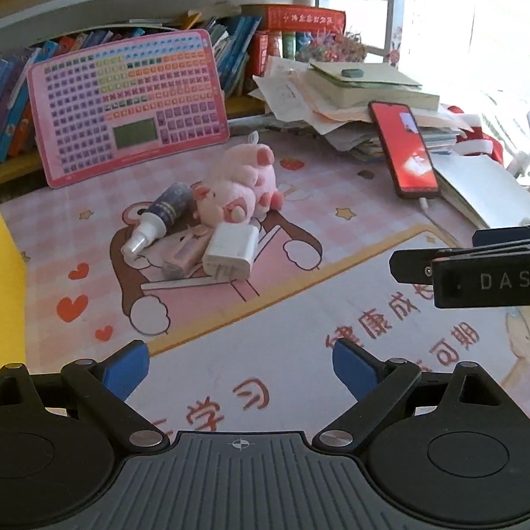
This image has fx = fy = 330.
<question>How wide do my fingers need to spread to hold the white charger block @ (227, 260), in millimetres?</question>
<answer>43 mm</answer>
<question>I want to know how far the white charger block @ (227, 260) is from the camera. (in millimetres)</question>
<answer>286 mm</answer>
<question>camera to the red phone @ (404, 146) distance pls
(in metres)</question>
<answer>0.397 m</answer>
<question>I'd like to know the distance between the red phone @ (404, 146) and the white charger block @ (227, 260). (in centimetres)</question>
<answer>31.2 cm</answer>
